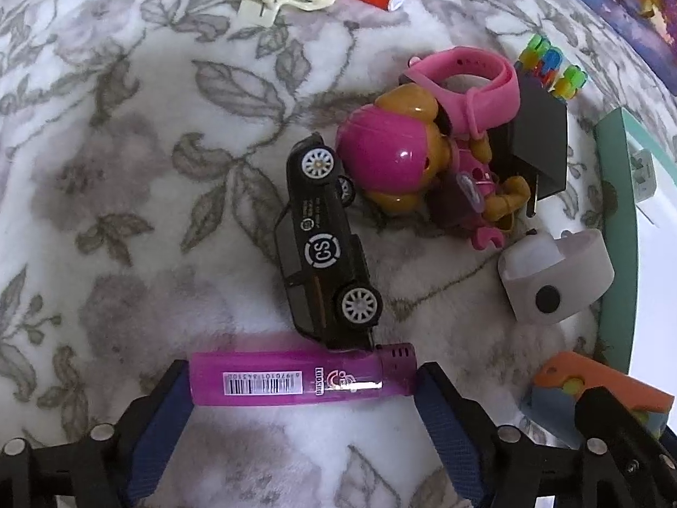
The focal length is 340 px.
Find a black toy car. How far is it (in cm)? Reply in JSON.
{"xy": [334, 301], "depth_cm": 9.3}
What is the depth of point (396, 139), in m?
0.098
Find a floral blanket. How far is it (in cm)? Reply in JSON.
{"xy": [72, 164], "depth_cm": 12.3}
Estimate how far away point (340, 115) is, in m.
0.134
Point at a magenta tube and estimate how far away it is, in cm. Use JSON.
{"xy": [300, 375], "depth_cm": 10.7}
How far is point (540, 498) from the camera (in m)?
0.114
